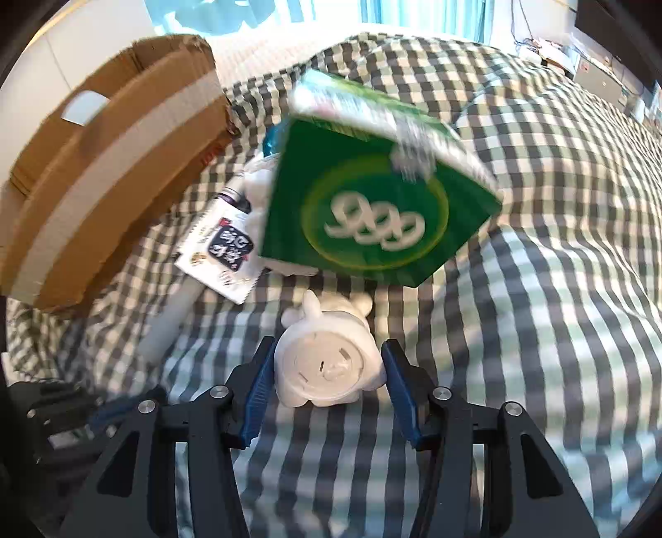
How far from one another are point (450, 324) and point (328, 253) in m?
0.072

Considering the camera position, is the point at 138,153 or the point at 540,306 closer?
the point at 540,306

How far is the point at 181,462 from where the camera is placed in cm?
10.1

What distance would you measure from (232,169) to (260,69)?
0.528ft

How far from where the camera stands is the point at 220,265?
6.85 inches

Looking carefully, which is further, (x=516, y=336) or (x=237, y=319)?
(x=237, y=319)

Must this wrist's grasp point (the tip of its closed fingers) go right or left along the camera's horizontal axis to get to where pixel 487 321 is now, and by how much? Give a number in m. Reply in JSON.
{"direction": "right", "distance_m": 0.072}

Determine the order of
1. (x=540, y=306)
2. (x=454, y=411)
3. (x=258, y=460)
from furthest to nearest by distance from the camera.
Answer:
(x=258, y=460) → (x=540, y=306) → (x=454, y=411)

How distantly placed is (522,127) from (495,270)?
0.109m

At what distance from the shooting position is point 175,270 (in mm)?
200

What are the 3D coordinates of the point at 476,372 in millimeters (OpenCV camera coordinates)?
(65, 42, 94)

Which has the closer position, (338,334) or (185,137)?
(338,334)

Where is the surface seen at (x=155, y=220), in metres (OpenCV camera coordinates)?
(-0.176, -0.058, 0.209)

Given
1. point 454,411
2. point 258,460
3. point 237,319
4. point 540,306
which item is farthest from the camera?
point 237,319

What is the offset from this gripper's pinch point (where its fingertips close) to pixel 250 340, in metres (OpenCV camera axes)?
(-0.053, 0.005, 0.028)

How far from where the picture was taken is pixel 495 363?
8.9cm

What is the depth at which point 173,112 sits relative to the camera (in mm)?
149

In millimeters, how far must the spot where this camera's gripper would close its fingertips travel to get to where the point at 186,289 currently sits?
119

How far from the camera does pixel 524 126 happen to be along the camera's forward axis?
114 mm

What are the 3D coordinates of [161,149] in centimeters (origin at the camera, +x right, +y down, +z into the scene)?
(-14.6, -11.0, 16.4)

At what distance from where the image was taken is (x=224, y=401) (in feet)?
0.226

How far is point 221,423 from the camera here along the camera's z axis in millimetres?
63

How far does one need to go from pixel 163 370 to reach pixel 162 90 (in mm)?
219

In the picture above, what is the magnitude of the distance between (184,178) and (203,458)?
248 millimetres

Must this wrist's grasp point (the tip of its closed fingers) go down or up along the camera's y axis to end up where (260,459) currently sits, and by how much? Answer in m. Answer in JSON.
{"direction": "down", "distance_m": 0.073}

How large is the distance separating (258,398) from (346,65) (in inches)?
9.56

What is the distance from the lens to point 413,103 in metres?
0.154
